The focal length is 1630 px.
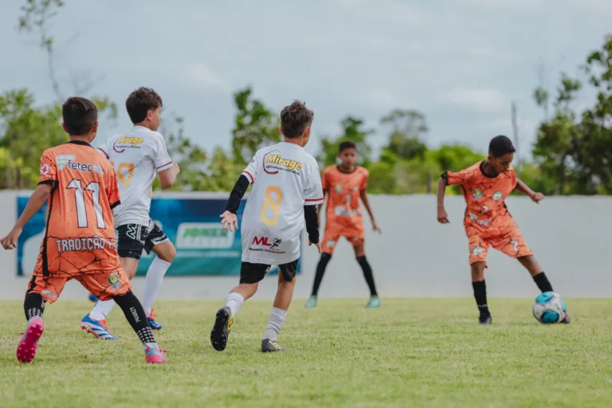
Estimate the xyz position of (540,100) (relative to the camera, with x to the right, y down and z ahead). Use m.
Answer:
(7.19, -3.19, 49.81)

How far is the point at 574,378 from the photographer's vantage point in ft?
28.7

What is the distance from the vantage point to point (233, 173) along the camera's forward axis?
46.8 meters

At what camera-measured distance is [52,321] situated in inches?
646

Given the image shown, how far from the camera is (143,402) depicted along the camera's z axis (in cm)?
729

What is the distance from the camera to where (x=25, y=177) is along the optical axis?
45.5 m

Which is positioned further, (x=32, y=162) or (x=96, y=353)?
(x=32, y=162)

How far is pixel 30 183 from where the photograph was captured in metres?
43.8

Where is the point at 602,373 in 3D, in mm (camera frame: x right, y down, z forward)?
(1664, 952, 9141)

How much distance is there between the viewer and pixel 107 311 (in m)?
13.3

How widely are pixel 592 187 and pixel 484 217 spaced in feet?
80.9

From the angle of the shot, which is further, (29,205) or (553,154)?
(553,154)

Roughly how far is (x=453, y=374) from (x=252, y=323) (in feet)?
23.0

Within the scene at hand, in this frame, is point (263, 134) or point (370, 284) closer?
point (370, 284)

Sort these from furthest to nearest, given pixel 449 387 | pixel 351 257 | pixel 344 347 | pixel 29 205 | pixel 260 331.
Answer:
pixel 351 257 → pixel 260 331 → pixel 344 347 → pixel 29 205 → pixel 449 387

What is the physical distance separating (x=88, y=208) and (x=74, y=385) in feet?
6.27

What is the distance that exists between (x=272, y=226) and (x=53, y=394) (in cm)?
333

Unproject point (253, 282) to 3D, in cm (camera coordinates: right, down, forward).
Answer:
(-36, 54, 1113)

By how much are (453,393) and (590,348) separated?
149 inches

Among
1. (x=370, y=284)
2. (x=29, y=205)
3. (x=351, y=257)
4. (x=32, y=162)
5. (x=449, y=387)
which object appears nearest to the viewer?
(x=449, y=387)

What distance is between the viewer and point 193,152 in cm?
4975

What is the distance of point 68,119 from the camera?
10.1m

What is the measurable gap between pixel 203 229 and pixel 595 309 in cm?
969
